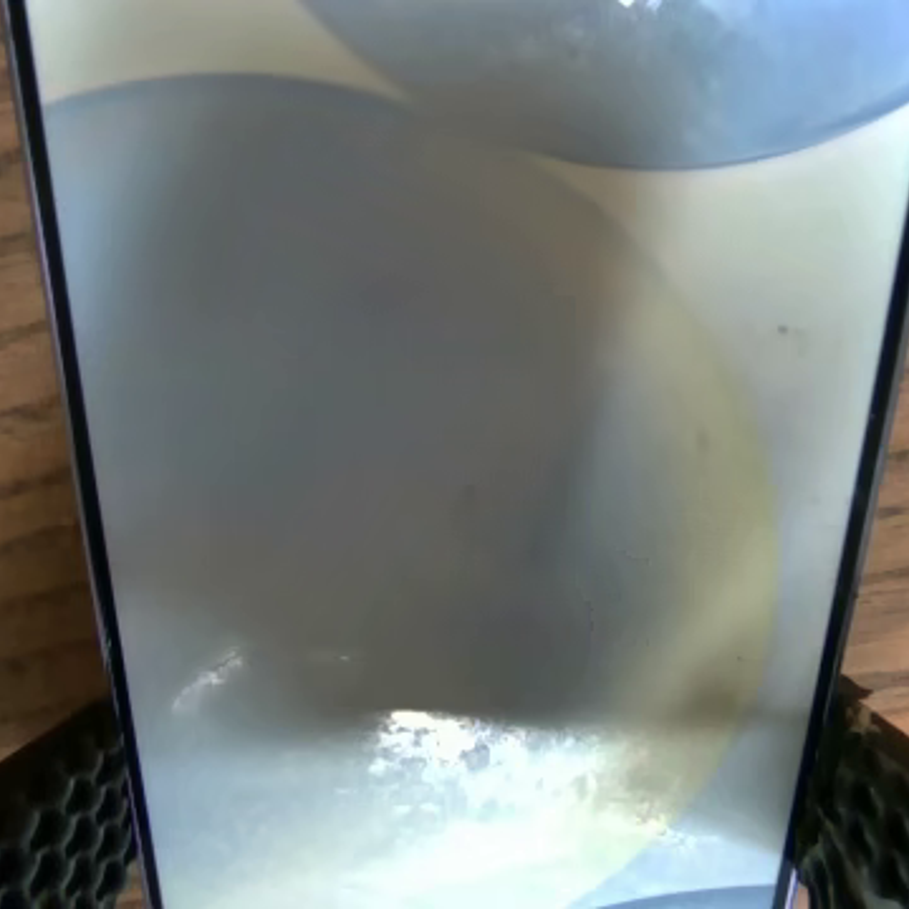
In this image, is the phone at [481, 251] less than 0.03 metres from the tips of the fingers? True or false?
false
